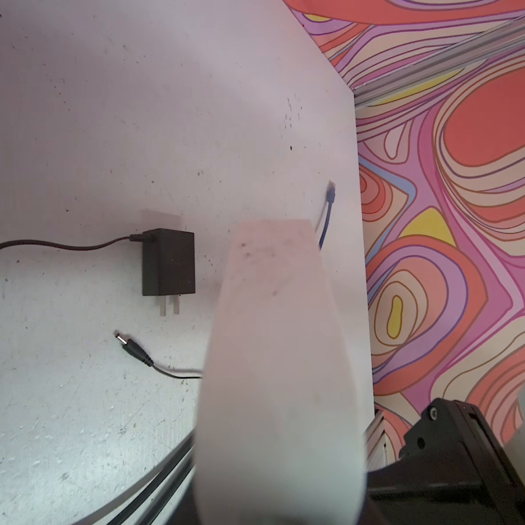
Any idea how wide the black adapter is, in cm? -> 4.0
